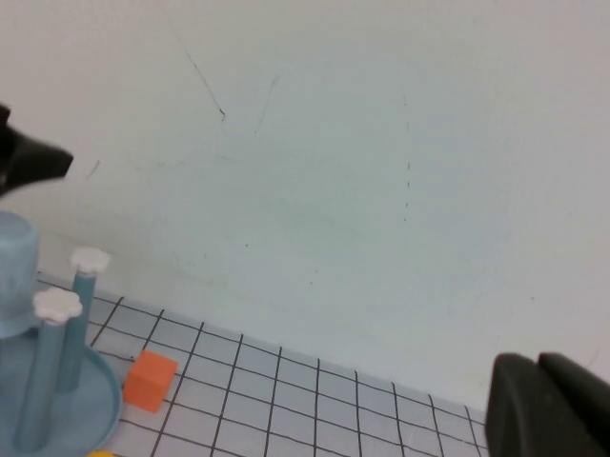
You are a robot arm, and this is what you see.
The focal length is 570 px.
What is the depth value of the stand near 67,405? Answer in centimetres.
Around 44.6 centimetres.
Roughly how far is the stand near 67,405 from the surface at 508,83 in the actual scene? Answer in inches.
Roughly 17.3 inches in a straight line.
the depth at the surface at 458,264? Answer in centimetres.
That's 56.6 centimetres.
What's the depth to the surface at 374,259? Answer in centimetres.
Around 56.4 centimetres.
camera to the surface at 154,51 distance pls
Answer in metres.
The depth is 0.482 metres.
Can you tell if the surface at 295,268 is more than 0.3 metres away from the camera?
yes
